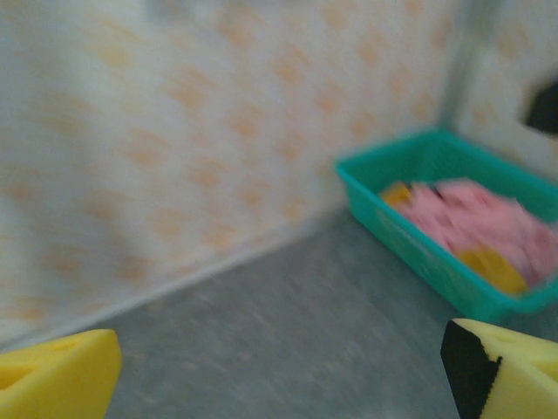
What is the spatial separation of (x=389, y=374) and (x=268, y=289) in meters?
0.203

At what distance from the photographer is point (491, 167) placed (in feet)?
1.929

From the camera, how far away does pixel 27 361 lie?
0.073 meters

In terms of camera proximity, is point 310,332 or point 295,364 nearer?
point 295,364

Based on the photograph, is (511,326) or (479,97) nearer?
(511,326)

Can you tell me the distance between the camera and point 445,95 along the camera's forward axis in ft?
2.124

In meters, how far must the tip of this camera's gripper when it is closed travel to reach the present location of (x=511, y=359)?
0.053

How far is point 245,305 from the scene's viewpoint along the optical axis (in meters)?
0.506

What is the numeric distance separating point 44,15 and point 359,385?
0.514 meters

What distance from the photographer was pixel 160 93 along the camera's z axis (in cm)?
40.3

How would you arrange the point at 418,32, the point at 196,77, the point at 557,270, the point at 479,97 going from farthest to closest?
the point at 479,97
the point at 418,32
the point at 557,270
the point at 196,77

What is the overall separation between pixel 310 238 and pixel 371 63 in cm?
30.2

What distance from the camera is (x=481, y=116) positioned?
2.057 feet

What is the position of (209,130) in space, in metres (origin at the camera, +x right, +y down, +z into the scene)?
(-0.087, -0.107, 0.460)

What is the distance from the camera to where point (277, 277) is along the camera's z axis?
545mm

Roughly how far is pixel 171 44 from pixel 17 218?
0.896ft

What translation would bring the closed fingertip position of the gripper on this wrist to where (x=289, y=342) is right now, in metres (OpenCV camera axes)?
(0.018, 0.143, 0.366)

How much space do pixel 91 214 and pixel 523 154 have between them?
0.688m

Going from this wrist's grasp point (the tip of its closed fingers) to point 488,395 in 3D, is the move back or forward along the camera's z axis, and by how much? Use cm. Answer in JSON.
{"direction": "back", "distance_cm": 1.9}

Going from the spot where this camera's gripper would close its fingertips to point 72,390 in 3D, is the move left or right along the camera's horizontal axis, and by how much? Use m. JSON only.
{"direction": "left", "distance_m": 0.046}

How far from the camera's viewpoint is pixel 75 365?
76mm

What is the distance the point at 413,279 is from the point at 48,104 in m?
0.533

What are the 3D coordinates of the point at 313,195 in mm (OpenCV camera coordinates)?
(71, -27, 631)

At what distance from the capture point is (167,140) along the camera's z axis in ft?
1.441

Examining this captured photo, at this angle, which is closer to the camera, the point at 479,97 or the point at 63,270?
the point at 63,270

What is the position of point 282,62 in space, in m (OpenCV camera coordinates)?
(0.011, -0.198, 0.457)

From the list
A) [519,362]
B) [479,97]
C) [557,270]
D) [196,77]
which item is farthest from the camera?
[479,97]
